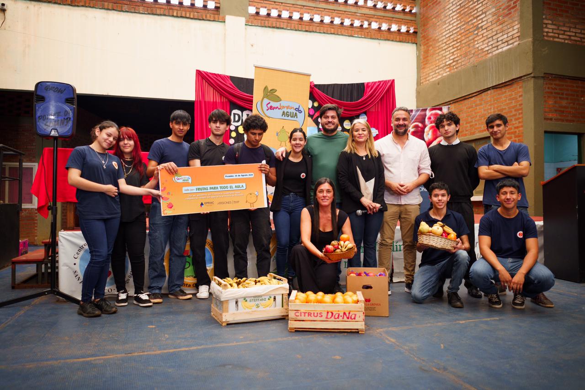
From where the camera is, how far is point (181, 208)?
3900 mm

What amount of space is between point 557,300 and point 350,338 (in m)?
2.53

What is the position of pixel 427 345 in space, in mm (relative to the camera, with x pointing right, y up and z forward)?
(929, -1036, 2752)

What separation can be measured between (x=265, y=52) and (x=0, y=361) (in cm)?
799

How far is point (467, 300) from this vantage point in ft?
13.4

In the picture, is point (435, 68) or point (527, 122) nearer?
point (527, 122)

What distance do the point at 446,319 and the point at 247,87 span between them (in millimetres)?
6018

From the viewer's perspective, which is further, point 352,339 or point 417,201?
point 417,201

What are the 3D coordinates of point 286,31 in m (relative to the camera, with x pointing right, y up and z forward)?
(-0.13, 3.79, 9.27)

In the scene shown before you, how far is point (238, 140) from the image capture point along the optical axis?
7.80 metres

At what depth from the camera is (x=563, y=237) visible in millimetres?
4980

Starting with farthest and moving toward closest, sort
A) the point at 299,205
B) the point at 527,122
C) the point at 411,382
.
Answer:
the point at 527,122, the point at 299,205, the point at 411,382

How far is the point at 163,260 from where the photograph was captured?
4094mm

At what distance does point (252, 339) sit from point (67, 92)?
2.93 m

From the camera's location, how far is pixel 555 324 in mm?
3236

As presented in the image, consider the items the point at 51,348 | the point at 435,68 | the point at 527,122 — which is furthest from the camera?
the point at 435,68

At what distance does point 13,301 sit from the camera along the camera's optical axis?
146 inches

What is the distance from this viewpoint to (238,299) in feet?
10.8

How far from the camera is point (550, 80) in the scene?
741 cm

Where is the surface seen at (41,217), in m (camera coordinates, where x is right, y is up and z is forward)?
(-6.41, -0.57, 10.23)

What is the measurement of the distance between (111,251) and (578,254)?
5.21 metres

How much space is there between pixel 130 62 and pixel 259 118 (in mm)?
5836

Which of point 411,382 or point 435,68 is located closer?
point 411,382
